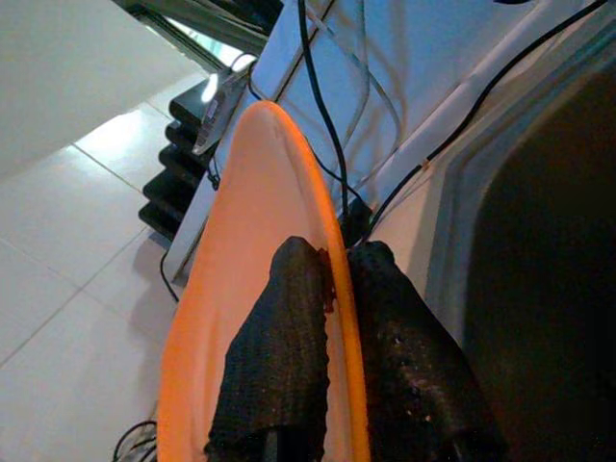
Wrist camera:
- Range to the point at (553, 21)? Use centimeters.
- About 33.5 centimeters.
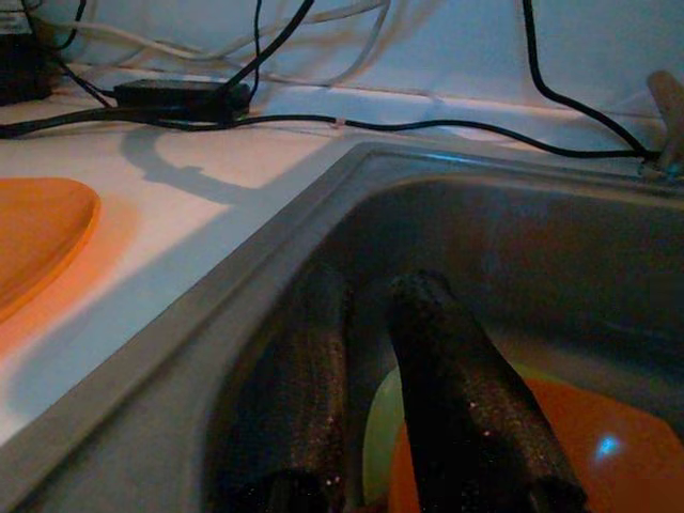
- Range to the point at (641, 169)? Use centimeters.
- About 35.5 centimeters.
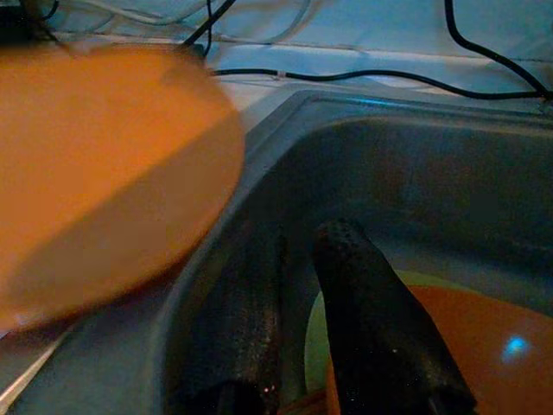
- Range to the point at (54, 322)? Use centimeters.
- About 11.8 centimeters.
